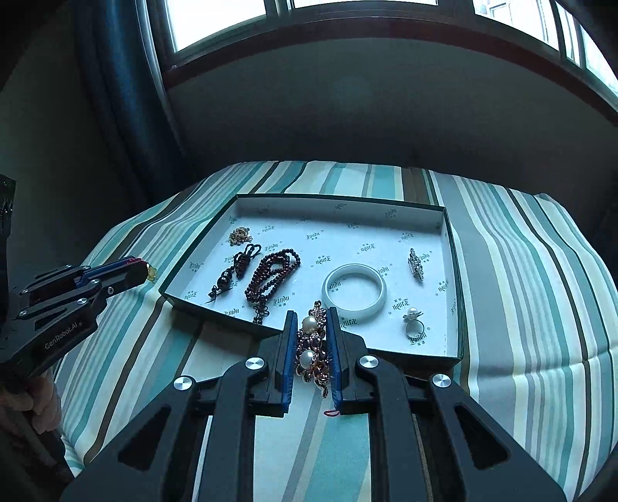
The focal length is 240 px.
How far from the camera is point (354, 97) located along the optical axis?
0.574 m

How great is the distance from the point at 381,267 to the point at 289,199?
0.175 m

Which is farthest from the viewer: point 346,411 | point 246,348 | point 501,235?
point 501,235

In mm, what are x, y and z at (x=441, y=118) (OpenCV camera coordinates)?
(384, -416, 530)

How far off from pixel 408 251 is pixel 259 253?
0.642ft

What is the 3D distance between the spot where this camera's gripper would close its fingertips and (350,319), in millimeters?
110

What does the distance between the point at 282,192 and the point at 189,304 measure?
0.910 ft

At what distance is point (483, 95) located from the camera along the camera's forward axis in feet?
1.372

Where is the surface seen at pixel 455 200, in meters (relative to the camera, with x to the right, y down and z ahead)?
(0.270, -0.110, 0.376)

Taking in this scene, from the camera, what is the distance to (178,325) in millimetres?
251

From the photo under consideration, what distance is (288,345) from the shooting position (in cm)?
8.9

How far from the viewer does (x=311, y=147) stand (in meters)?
0.739

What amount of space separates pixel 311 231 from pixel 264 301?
127mm

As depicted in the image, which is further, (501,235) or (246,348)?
(501,235)

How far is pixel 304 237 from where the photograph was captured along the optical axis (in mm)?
326

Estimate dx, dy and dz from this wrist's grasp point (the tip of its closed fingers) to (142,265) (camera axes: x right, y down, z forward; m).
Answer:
(-0.130, -0.031, 0.018)

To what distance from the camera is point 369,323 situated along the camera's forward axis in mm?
224

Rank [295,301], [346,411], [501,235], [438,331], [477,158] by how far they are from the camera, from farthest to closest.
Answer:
1. [477,158]
2. [501,235]
3. [295,301]
4. [438,331]
5. [346,411]

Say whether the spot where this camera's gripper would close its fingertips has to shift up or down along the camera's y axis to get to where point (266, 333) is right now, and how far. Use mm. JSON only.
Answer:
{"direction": "down", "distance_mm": 32}

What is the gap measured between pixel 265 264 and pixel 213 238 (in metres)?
0.110

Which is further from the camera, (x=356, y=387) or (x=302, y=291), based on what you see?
(x=302, y=291)

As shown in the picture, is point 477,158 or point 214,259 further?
point 477,158

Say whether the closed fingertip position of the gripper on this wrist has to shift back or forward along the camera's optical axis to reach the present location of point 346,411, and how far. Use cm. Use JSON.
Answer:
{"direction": "back", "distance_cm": 6.5}

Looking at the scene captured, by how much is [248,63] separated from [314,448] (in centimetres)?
90.3

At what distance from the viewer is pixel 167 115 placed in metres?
0.668

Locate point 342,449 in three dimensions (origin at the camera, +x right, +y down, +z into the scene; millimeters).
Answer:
(25, 155, 145)

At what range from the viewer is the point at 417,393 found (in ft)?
0.207
